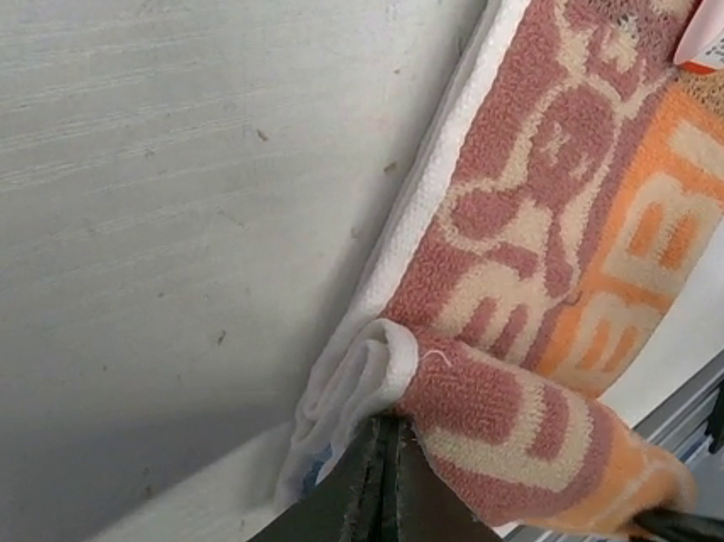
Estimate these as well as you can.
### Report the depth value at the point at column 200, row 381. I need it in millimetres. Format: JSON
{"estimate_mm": 133}

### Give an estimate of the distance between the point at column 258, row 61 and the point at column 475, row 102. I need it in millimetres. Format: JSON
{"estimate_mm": 46}

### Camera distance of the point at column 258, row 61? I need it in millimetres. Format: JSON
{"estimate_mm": 114}

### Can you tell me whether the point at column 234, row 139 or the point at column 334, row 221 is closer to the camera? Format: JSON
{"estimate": "point at column 234, row 139"}

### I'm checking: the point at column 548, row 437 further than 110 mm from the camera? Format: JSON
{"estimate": true}

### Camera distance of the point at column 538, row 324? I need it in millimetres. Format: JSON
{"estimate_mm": 173}

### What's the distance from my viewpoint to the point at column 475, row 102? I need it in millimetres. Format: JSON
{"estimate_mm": 136}

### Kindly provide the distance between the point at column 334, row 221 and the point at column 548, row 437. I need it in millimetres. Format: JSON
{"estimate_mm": 72}

